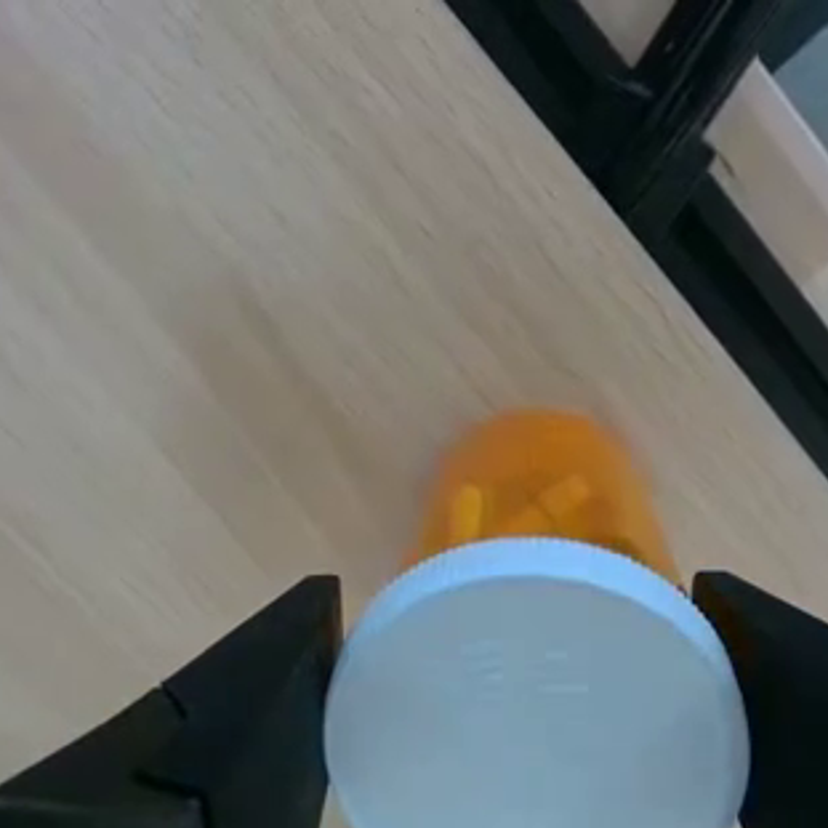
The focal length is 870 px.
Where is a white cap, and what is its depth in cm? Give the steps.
Location: (541, 744)
Edges: (326, 730), (744, 730)
Apparent span = 744 - 326 = 418 px
Actual span: about 4.2 cm
Depth = focal length * actual span / apparent span = 870 * 4.2 / 418 = 8.7 cm
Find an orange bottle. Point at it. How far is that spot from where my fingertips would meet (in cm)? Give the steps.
Where the fingertips would meet: at (540, 621), depth: about 10.9 cm
Orange bottle: at (541, 477), depth: about 14.5 cm
Forward = object depth - fingertip depth = 14.5 - 10.9 = 3.6 cm
Right of the fingertips: about 0.4 cm
Down from the fingertips: about -1.8 cm
Total distance = sqrt(forward^2 + right^2 + down^2) = sqrt(3.6^2 + 0.4^2 + (-1.8)^2) = 4.0 cm
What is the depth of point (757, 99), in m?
0.18
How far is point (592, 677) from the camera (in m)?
0.09
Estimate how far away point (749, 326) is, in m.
0.18
